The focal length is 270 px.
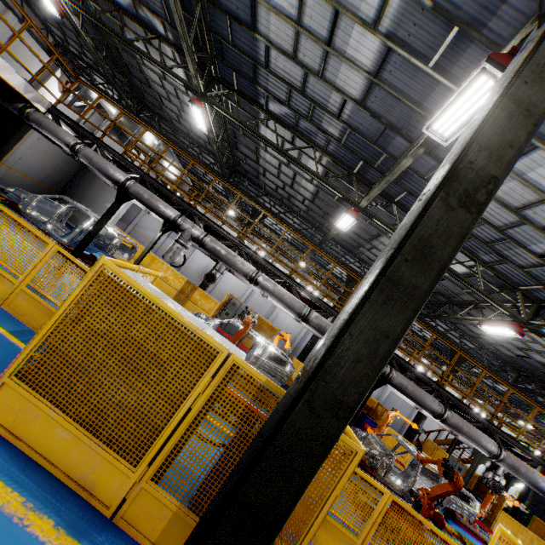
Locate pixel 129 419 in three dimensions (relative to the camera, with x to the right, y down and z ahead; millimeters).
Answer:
(-1693, 1733, 3215)

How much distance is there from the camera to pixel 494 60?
3951mm

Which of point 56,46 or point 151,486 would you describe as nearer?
point 151,486

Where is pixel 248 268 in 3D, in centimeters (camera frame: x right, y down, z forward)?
(-75, -12, 841)

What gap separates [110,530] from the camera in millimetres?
2963

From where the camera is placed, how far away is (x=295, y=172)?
13.5 metres

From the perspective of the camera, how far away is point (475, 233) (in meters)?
9.40

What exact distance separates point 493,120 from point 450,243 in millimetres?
1207

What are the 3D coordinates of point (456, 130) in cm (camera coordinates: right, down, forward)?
(344, -266, 511)

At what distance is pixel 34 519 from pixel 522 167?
10334 mm

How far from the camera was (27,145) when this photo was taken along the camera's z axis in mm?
13242

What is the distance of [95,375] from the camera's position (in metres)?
3.25

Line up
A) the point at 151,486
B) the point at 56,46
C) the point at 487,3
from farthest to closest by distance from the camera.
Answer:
the point at 56,46 → the point at 487,3 → the point at 151,486

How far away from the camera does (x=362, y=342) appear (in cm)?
214

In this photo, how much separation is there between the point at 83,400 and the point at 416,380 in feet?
33.7

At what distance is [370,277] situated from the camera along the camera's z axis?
7.86ft

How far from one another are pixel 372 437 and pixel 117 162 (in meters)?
14.8

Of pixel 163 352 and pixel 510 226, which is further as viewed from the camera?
pixel 510 226

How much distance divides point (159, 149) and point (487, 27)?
696 inches

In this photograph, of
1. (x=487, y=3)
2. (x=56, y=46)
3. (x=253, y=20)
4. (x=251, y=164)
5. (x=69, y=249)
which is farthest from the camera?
(x=56, y=46)

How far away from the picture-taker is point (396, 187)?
391 inches

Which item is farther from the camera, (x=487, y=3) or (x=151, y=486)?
(x=487, y=3)

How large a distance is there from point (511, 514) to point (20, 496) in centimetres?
2543
